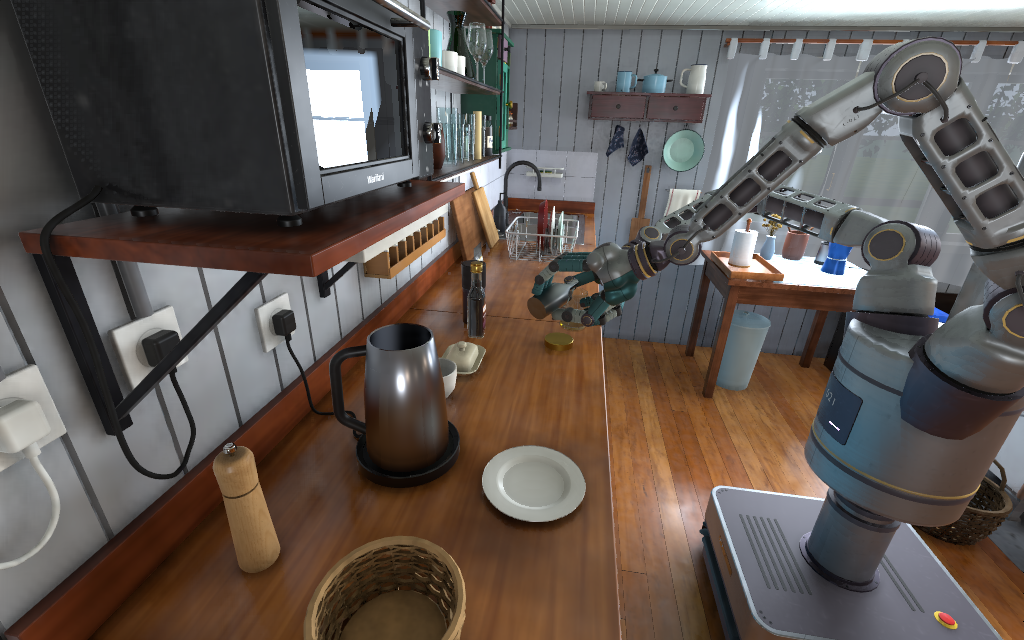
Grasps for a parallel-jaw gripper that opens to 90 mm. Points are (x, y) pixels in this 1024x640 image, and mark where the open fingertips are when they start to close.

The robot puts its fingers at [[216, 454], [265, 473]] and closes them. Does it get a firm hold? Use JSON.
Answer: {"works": true}

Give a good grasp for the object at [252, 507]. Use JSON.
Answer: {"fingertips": [[204, 479], [263, 458]]}

